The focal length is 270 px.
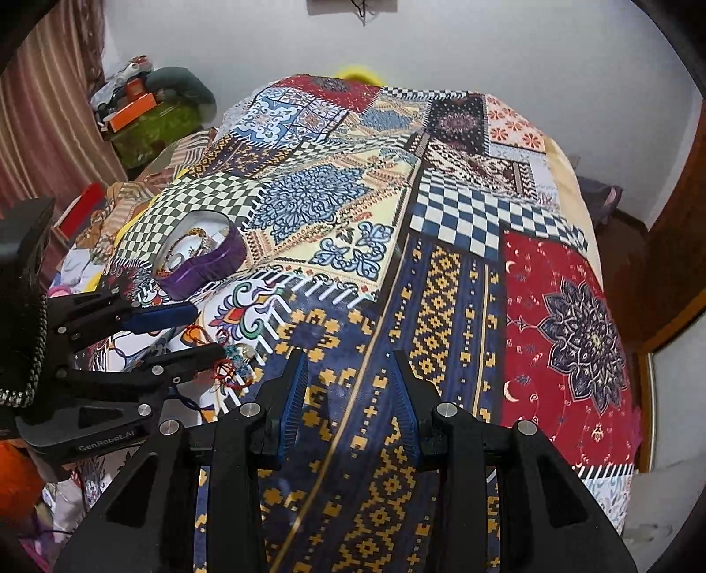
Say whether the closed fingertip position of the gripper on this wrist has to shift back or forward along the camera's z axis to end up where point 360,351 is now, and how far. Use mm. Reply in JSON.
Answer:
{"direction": "forward", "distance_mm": 26}

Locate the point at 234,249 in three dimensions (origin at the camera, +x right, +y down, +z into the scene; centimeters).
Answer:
(-10.1, -3.9, 23.6)

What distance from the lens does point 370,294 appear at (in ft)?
0.59

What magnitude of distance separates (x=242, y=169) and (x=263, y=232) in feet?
0.64

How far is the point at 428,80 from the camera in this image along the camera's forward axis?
953 mm

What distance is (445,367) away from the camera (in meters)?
0.15

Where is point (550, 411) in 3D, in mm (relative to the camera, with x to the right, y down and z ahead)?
(130, 76, 122)

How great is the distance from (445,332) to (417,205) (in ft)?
0.37

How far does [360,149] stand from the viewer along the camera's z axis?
0.34 m

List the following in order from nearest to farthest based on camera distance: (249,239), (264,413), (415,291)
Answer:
1. (264,413)
2. (415,291)
3. (249,239)

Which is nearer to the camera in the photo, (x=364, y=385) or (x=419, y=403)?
(x=419, y=403)

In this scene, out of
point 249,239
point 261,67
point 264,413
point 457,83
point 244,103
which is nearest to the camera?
point 264,413

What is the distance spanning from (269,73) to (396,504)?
164.5 cm

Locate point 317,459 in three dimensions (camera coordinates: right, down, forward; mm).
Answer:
(-13, 82, 115)

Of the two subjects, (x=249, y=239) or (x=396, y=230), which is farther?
(x=249, y=239)

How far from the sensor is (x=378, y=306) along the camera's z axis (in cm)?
17.8

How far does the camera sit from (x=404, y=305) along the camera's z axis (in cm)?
18.3

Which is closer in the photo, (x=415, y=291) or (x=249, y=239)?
(x=415, y=291)

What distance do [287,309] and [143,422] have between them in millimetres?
116

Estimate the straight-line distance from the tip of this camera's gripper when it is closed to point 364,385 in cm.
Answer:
2.1

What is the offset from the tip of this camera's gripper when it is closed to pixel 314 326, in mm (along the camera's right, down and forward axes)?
(-19, -14, 41)

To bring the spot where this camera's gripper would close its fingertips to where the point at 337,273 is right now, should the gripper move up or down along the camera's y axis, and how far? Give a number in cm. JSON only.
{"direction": "up", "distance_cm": 4.9}

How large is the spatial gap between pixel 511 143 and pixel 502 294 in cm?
44.4

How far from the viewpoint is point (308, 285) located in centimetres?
18.6

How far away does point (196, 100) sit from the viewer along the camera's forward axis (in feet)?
3.81

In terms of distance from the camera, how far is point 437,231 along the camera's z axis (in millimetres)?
212

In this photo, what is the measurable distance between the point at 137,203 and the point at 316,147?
670mm
